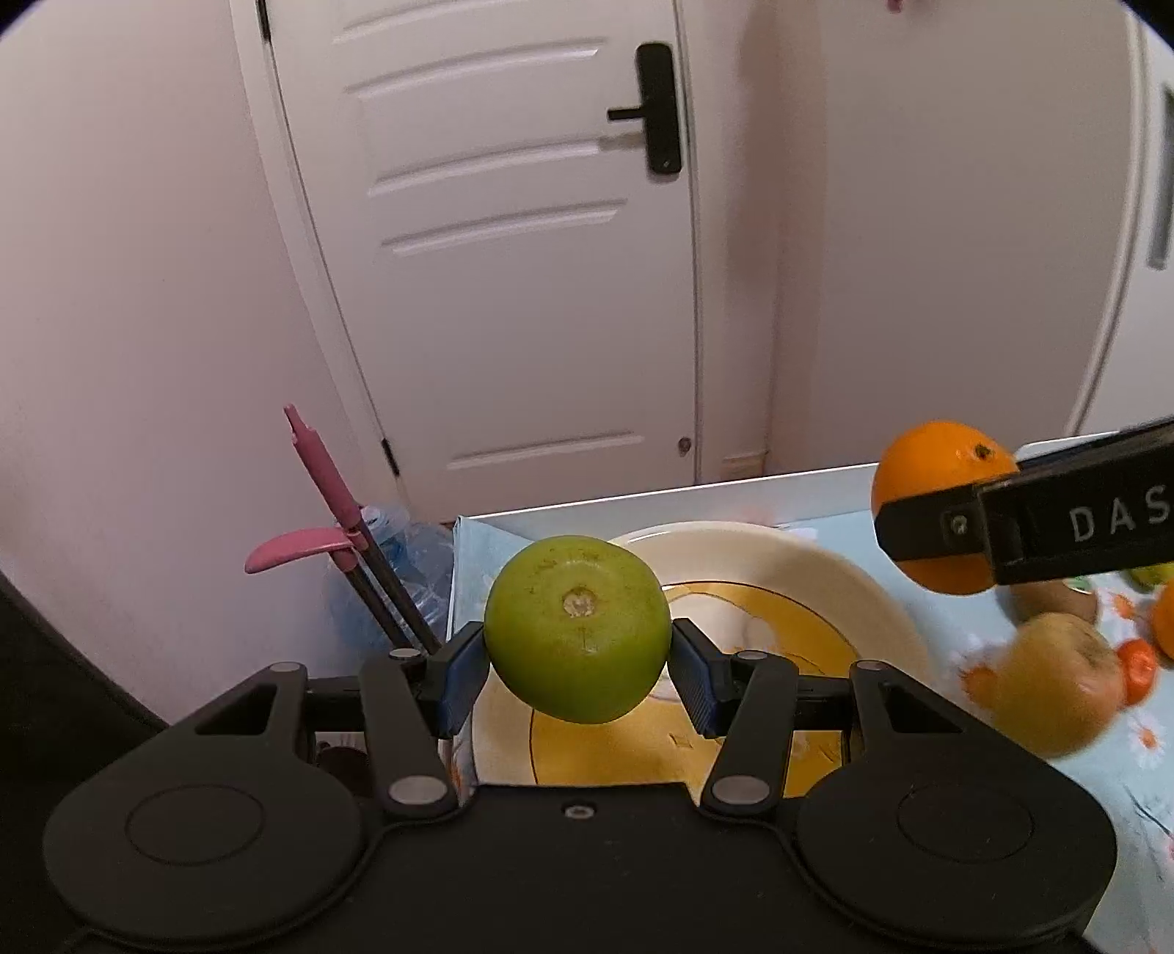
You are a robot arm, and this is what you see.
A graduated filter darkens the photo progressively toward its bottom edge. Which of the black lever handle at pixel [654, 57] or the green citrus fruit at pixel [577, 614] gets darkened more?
the green citrus fruit
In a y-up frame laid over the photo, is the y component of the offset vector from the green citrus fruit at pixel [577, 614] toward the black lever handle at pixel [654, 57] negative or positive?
positive
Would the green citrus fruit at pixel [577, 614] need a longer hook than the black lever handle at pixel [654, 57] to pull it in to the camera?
no
